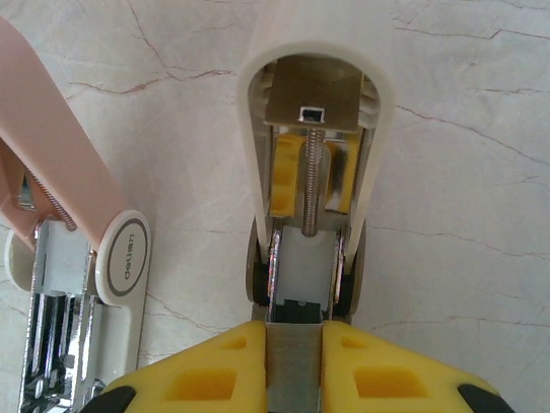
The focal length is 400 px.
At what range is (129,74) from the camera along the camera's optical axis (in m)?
0.124

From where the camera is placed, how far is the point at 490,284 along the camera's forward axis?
0.110 m

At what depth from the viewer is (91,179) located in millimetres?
92

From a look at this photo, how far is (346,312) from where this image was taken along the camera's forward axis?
3.76 inches

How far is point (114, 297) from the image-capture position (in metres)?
0.104

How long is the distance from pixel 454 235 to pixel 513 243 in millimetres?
16

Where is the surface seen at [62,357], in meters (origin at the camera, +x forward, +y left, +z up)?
(0.106, 0.055, -0.039)

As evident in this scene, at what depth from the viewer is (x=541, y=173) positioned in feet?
0.355

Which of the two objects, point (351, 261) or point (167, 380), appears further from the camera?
point (351, 261)

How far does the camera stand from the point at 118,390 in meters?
0.064

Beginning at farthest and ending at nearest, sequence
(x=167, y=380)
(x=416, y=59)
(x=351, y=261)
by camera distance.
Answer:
(x=416, y=59) > (x=351, y=261) > (x=167, y=380)

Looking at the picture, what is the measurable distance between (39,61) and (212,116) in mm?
54

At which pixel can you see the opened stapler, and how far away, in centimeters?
[317,82], 5.6 centimeters

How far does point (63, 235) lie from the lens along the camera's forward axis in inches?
4.12

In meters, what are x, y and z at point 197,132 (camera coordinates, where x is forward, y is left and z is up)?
(0.121, 0.023, 0.023)

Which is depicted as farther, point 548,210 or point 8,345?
point 8,345

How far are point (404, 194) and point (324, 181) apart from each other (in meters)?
0.043

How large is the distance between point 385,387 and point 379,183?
59 mm
